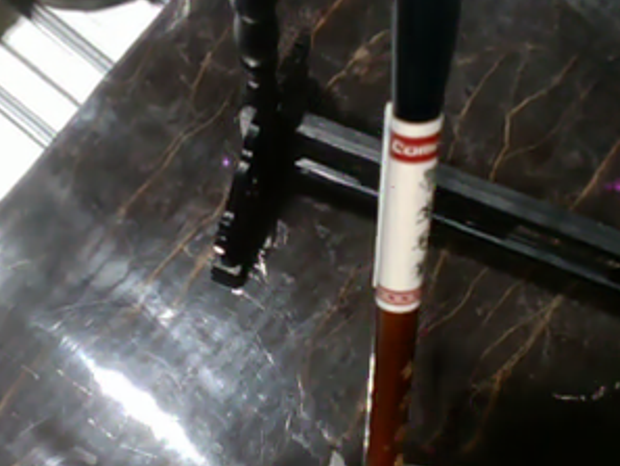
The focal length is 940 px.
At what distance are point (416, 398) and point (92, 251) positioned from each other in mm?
167

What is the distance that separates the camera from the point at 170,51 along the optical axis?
1.520 ft

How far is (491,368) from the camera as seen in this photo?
1.453ft

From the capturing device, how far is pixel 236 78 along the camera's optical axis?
0.462m

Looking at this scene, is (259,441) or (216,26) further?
(216,26)

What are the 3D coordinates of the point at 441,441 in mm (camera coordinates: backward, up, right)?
(-436, -95, 60)

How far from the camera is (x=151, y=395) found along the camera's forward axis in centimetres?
43.5

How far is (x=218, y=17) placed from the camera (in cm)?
46.7

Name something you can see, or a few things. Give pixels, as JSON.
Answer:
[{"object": "brush", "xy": [399, 216]}]

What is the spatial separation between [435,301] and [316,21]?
146 millimetres

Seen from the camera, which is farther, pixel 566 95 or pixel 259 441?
pixel 566 95

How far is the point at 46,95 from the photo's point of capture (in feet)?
1.510

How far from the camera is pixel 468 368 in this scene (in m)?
0.442

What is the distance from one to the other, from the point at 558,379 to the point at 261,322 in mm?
137

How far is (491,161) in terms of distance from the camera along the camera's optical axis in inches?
18.10

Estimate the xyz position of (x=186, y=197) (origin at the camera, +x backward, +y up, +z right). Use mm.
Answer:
(-452, 17, -59)

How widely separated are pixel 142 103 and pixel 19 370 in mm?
142
